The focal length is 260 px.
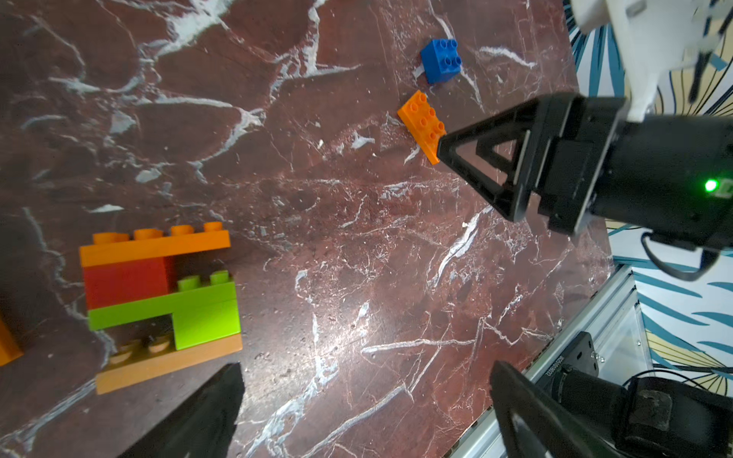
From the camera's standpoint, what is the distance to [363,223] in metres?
0.245

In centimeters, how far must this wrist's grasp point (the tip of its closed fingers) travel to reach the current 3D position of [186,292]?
12.5

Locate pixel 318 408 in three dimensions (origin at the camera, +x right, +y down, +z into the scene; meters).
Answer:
(-0.035, 0.126, 0.192)

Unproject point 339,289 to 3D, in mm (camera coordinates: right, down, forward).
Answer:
(-22, 50, 221)

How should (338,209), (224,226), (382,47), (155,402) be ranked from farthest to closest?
1. (382,47)
2. (338,209)
3. (224,226)
4. (155,402)

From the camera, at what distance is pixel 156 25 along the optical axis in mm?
191

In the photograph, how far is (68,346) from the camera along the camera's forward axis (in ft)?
0.451

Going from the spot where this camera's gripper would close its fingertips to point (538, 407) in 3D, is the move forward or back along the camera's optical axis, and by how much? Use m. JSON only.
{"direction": "back", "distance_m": 0.025}

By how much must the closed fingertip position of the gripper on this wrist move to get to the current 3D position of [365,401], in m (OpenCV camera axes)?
(0.000, 0.083, 0.116)

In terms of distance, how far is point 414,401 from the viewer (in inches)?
9.27

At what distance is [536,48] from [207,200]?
1.666 ft

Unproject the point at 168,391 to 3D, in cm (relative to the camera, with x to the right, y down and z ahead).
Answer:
(-11.6, 9.0, 15.2)

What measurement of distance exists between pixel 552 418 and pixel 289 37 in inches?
11.37

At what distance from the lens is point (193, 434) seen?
0.069 metres

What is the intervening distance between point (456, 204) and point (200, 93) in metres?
0.279

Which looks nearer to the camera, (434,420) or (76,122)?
(76,122)

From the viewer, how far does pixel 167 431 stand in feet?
0.208

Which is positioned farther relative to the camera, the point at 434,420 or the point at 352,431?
the point at 434,420

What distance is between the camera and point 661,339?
52.9 cm

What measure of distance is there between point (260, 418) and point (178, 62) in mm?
250

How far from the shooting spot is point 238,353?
0.174 metres

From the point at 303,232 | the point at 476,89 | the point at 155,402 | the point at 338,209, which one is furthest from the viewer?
the point at 476,89

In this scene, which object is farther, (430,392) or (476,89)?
(476,89)

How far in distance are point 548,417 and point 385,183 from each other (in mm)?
217

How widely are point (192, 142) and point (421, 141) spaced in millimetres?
209

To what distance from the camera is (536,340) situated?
13.50 inches

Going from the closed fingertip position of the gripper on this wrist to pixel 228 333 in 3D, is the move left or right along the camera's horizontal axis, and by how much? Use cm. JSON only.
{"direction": "left", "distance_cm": 8.7}
